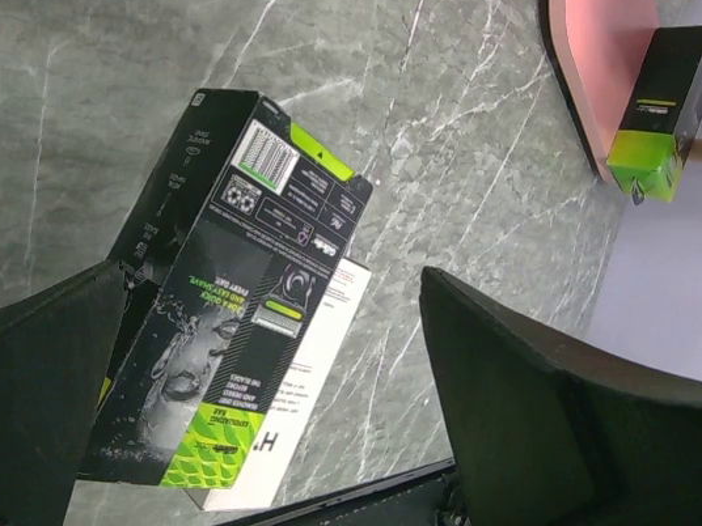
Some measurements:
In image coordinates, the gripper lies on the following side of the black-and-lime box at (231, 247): right.
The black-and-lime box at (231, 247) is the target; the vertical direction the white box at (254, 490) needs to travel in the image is up.
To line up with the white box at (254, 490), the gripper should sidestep left.
